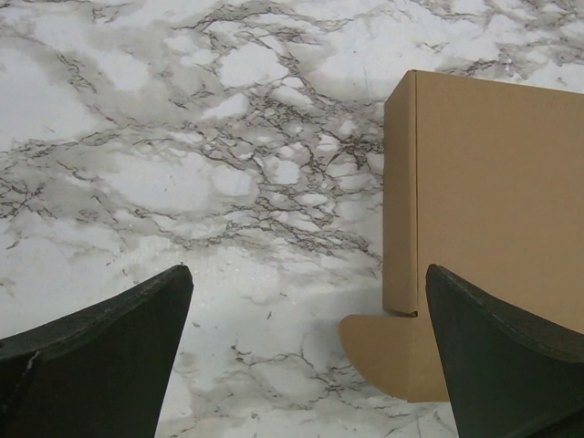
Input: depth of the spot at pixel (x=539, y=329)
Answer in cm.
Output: 8.1 centimeters
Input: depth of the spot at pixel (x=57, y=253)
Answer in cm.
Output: 30.6 centimeters
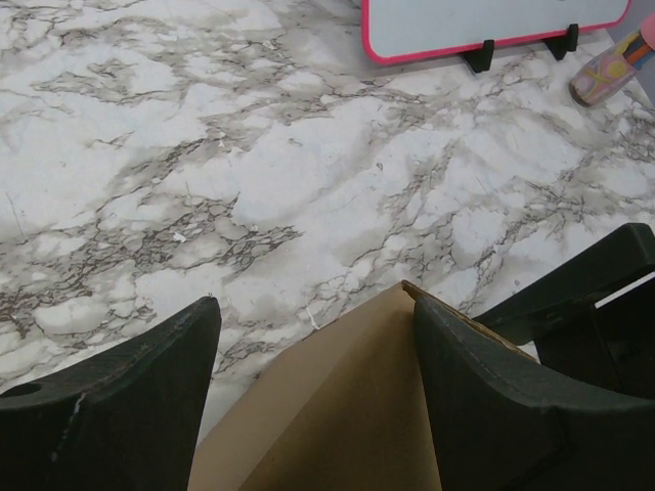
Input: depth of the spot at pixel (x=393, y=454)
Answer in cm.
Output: 13.5 centimeters
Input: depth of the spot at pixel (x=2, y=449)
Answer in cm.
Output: 5.2 centimeters
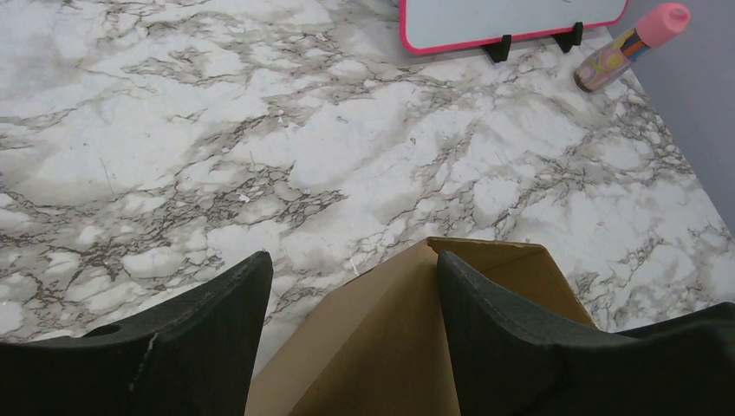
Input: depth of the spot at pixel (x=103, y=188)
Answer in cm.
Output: 28.3 centimeters
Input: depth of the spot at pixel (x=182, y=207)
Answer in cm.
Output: 29.8 centimeters
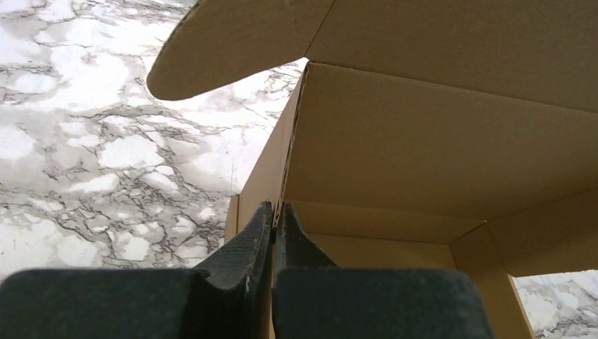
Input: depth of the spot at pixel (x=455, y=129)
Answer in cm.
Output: 17.8 centimeters
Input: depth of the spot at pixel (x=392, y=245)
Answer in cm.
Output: 35.6 centimeters
